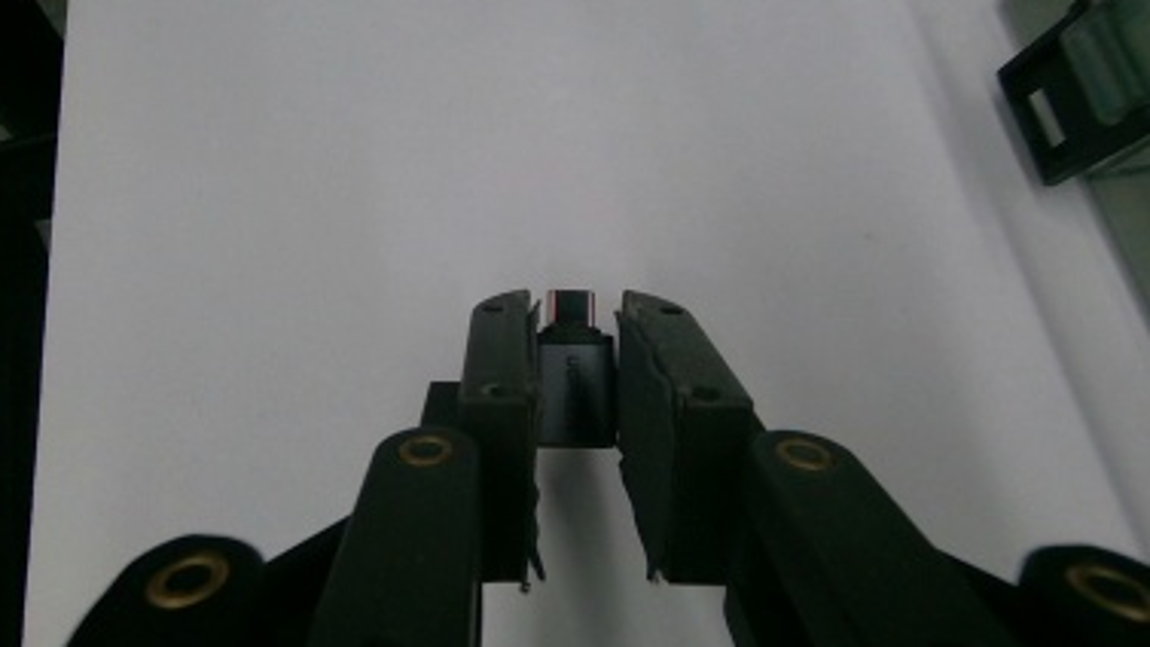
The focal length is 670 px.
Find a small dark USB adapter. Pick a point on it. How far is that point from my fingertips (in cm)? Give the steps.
Where the fingertips would meet: pixel (561, 334), depth ≈ 11.2 cm
Small dark USB adapter: pixel (575, 349), depth ≈ 8.9 cm
Ahead = object depth − fingertip depth = 8.9 − 11.2 = -2.3 cm
Right of the fingertips ≈ 0.0 cm
Down from the fingertips ≈ 0.1 cm
Total distance = √(ahead² + right² + down²) = √((-2.3)² + 0.0² + 0.1²) = 2.3 cm
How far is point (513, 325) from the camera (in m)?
0.09
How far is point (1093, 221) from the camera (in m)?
0.13
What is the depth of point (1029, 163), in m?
0.14
